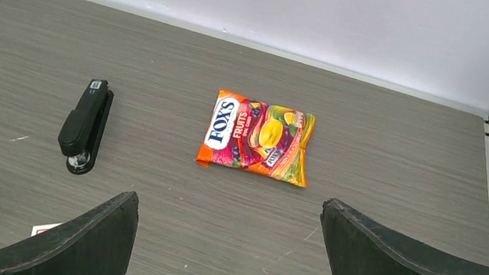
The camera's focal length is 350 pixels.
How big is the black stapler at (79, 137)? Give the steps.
Actual size ≈ 14.5 cm
Edge pixels: (70, 172), (96, 79)
Apparent size = √((96 - 70)² + (172 - 79)²) = 97 px
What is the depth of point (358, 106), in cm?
58.4
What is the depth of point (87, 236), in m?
0.101
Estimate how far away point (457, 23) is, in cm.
52.7
